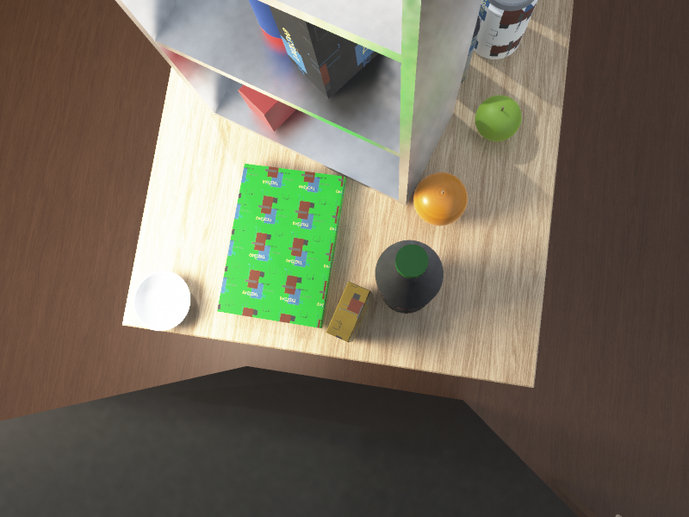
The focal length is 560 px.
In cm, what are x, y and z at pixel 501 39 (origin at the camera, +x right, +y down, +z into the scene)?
(21.8, -30.4, 77.3)

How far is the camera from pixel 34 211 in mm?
1753

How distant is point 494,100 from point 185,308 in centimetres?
53.1

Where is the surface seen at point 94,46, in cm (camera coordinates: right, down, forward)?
(-81.2, -68.9, 180.9)

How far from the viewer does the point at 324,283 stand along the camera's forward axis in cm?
79.4

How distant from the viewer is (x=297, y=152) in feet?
2.750

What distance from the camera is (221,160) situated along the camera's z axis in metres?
0.856

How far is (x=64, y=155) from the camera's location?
69.63 inches

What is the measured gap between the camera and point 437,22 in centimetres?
38.9

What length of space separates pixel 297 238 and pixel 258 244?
0.057 m

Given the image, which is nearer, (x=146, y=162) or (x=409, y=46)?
(x=409, y=46)

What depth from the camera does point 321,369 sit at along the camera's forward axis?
1606 mm

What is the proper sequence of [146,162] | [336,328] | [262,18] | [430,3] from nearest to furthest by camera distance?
1. [430,3]
2. [262,18]
3. [336,328]
4. [146,162]

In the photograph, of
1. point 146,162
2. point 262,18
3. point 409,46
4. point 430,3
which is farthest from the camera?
point 146,162

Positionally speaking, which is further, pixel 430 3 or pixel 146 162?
pixel 146 162

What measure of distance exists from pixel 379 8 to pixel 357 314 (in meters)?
0.413

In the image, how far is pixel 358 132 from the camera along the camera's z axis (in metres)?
0.605

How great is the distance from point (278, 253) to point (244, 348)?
0.895m

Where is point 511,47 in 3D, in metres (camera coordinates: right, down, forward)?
(0.241, -0.304, 0.805)

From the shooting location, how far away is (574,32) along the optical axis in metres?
1.668

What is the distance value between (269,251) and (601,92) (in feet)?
4.227

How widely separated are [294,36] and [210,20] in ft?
0.540

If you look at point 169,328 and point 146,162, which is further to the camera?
point 146,162
